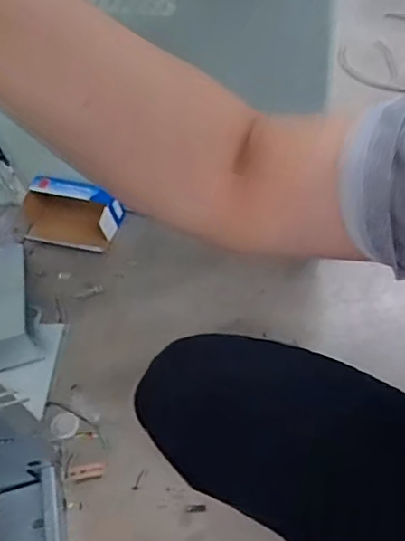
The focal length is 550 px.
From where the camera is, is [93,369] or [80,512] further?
[93,369]

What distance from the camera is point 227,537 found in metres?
0.898

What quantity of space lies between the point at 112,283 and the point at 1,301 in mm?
244

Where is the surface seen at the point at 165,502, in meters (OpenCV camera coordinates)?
(-0.065, 0.418, 0.962)

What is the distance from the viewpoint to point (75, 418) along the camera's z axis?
1096mm

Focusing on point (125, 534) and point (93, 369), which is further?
point (93, 369)

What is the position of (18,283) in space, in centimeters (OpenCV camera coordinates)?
(-42.5, 3.8, 133.2)

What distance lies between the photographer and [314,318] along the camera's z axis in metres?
1.164

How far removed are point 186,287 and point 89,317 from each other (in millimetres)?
229

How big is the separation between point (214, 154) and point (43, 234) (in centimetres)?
114.2

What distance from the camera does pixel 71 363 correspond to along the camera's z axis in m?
1.188

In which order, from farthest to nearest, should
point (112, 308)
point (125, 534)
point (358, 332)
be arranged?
point (112, 308) > point (358, 332) > point (125, 534)

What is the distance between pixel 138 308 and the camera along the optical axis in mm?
1284

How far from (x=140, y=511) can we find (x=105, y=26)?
85.6 centimetres

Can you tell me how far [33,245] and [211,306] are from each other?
0.484 metres

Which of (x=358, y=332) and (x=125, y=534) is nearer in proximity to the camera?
(x=125, y=534)

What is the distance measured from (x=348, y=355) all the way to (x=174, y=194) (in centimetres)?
84.9

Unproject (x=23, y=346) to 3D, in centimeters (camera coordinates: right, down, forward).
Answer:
(-37.5, 16.5, 119.1)

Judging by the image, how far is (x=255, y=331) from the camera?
4.008 ft

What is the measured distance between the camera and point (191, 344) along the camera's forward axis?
63.7cm

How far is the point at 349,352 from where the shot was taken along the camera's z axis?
1114mm

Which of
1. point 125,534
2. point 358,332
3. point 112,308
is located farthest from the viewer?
point 112,308

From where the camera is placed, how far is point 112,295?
4.287 ft
